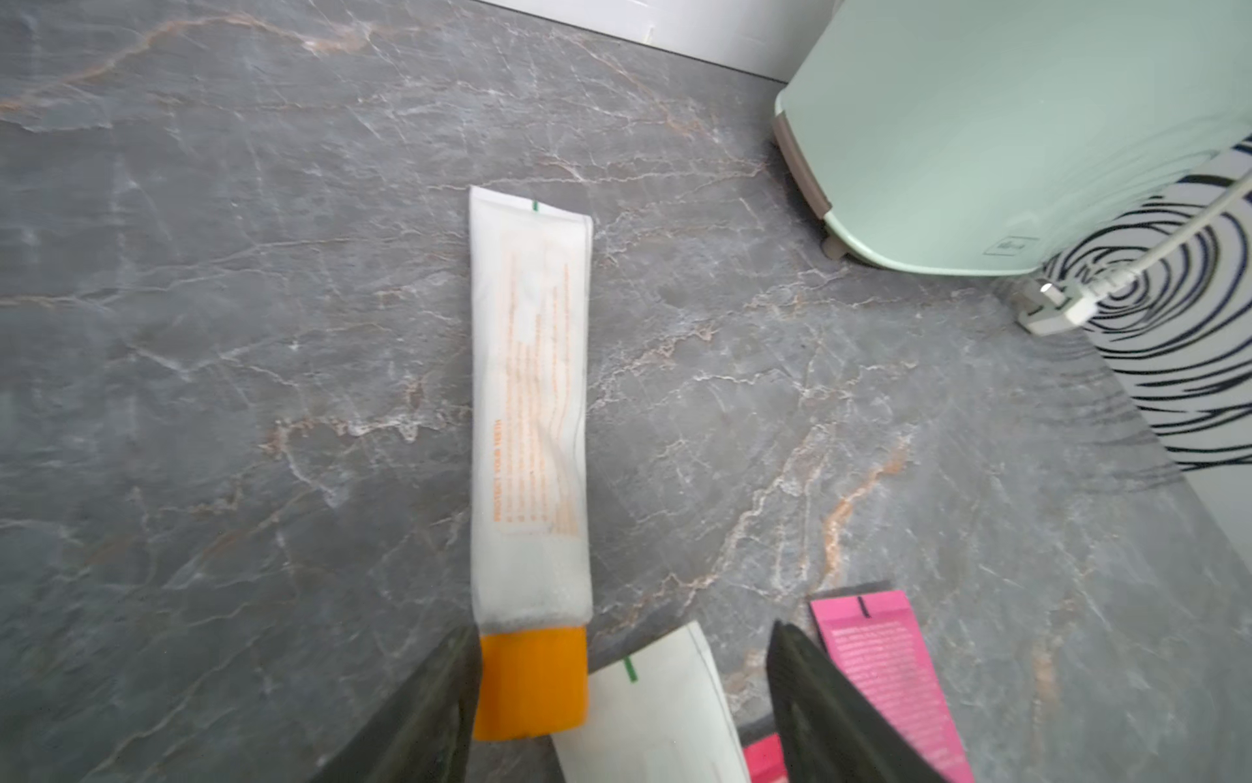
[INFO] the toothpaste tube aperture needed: 3.2 cm.
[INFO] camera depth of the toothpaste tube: 13.0 cm.
